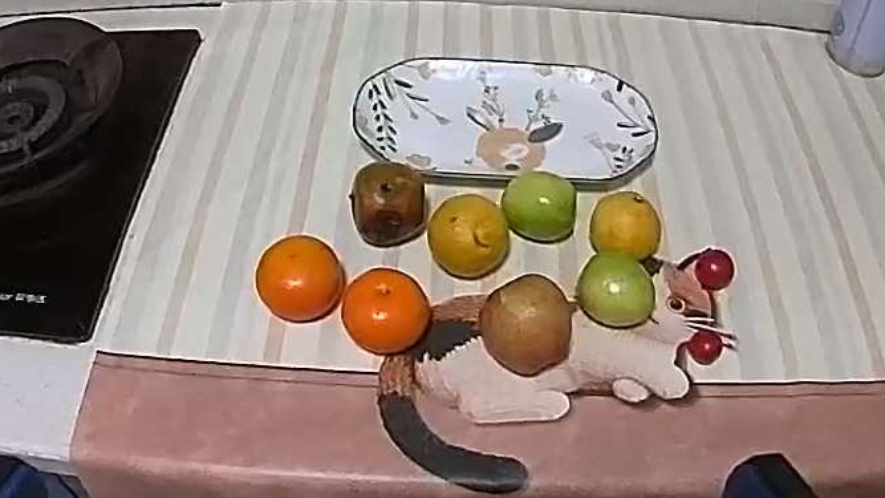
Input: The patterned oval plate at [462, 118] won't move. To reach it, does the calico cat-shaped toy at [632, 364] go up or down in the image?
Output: Up.
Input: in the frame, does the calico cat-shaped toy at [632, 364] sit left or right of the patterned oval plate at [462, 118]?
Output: Right.
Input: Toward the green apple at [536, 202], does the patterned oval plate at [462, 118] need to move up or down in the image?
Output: Down.
